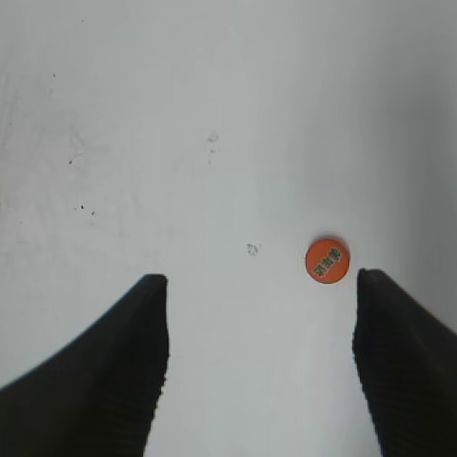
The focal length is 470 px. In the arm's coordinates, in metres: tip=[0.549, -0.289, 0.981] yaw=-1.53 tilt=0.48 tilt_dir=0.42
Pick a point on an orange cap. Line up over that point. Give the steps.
Orange cap: pixel (327, 259)
Spot straight below the gripper: (311, 253)
Gap right in the image ≈ 0.010 m
Gap up in the image ≈ -0.003 m
Image right, in the arm's axes = (cos(yaw), sin(yaw)) = (cos(-1.53), sin(-1.53)) = (0.041, -0.999)
Image up, in the arm's axes = (-sin(yaw), cos(yaw)) = (0.999, 0.041)
Move = gap right × image right + gap up × image up = 0.010 × (0.041, -0.999) + (-0.003) × (0.999, 0.041) = (-0.003, -0.010) m
Target = tip + move = (0.549, -0.289) + (-0.003, -0.010) = (0.546, -0.299) m
Length of the move = √((-0.003)² + (-0.010)²) = 0.010 m
Lined up before moving (within 0.02 m)? 0.010 < 0.02, so yes
